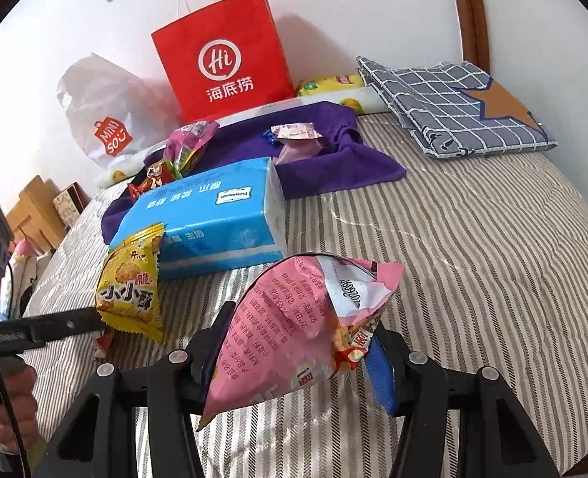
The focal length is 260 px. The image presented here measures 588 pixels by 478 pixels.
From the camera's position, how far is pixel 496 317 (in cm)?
12.5

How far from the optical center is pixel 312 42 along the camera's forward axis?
449 millimetres

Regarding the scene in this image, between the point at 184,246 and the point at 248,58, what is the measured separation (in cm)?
37.9

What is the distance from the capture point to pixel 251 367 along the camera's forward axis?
7.4 centimetres

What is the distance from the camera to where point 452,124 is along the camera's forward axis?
0.870 feet

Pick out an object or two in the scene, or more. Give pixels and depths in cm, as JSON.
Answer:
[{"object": "pink snack bag", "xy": [289, 317], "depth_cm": 8.5}, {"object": "striped bedspread", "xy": [460, 250], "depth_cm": 17.1}, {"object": "yellow packet", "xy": [130, 288], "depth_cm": 14.5}]

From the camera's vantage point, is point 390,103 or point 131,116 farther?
point 131,116

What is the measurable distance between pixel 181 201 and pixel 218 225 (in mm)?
52

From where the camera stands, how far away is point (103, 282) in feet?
0.448

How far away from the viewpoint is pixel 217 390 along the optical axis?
6.7 cm

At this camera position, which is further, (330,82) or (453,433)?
(330,82)

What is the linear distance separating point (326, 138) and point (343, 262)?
236mm

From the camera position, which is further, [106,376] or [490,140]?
[490,140]

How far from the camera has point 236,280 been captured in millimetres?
201

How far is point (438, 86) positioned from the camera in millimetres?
342

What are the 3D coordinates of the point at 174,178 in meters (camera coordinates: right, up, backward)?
(-0.160, 0.082, -0.312)

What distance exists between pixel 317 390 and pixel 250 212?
0.392 ft

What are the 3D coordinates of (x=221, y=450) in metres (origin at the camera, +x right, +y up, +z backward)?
(-0.044, -0.125, -0.109)
